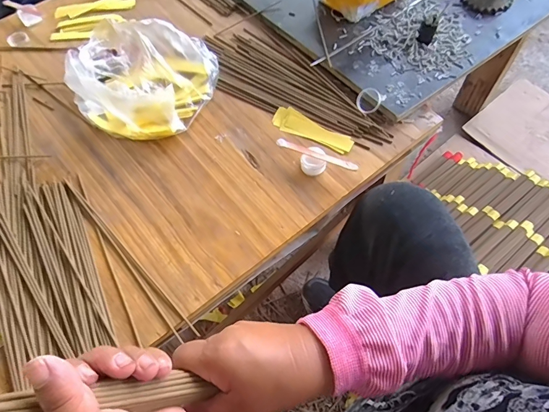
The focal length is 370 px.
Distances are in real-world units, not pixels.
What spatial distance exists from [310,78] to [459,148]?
24.10 inches

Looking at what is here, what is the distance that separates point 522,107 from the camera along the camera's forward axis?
3.553ft

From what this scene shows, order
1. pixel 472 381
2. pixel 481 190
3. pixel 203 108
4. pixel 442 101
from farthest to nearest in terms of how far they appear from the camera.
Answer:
pixel 442 101 → pixel 481 190 → pixel 203 108 → pixel 472 381

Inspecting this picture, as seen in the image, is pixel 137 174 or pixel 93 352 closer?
pixel 93 352

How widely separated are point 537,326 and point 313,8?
0.647 m

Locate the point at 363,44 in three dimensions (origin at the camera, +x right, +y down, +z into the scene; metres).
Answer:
(0.154, -0.279, 0.649)

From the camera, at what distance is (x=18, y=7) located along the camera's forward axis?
75.4 cm

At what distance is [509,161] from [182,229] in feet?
3.099

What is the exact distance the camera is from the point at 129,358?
0.748ft

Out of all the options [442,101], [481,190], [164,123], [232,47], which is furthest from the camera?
[442,101]

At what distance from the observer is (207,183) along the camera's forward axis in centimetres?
54.7

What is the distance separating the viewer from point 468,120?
3.661 ft

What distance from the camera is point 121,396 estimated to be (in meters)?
0.223

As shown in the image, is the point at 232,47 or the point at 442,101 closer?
the point at 232,47

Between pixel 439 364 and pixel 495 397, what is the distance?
0.039 m

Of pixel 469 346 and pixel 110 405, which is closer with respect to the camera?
pixel 110 405

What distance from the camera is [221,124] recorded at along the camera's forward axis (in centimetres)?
60.5

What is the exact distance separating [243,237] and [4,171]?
1.279 ft

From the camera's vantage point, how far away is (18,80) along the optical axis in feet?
2.225

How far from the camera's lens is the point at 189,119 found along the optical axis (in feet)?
1.985

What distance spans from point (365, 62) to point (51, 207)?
1.754 feet

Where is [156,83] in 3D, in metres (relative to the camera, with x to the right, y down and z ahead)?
(-0.187, -0.194, 0.597)

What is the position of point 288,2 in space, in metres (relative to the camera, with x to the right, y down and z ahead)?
(0.027, -0.397, 0.734)
